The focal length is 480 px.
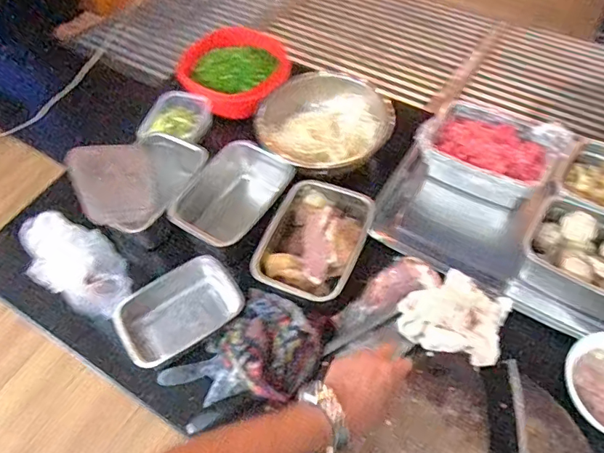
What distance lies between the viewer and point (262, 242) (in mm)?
757

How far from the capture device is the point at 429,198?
0.917 metres

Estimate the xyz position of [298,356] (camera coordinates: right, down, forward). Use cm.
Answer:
(-0.5, 19.1, 70.5)

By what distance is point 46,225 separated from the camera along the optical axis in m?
0.647

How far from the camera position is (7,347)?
1489mm

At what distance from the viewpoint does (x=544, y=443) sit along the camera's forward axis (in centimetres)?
61.7

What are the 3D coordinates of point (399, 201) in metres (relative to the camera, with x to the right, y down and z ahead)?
(0.182, -0.046, 0.912)

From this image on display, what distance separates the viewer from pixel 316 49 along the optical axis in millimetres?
2558

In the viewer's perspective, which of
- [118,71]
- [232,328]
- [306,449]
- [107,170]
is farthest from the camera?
[118,71]

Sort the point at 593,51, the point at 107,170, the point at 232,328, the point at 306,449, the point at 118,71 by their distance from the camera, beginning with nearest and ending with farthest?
the point at 306,449
the point at 232,328
the point at 107,170
the point at 593,51
the point at 118,71

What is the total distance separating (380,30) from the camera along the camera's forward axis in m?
2.644

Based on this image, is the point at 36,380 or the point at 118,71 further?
the point at 118,71

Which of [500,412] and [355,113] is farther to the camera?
[355,113]

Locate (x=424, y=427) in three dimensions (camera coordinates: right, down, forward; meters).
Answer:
(0.164, 0.268, 0.641)

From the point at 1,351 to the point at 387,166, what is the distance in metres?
1.337

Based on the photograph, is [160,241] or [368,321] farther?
[160,241]

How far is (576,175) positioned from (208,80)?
2.391 ft

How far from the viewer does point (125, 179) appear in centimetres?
87.8

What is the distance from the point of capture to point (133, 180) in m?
0.887

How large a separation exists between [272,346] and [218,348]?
0.092 m

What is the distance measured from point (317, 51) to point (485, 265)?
1980 mm

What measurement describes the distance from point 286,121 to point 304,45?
1.742 m

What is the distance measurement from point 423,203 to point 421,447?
17.55 inches
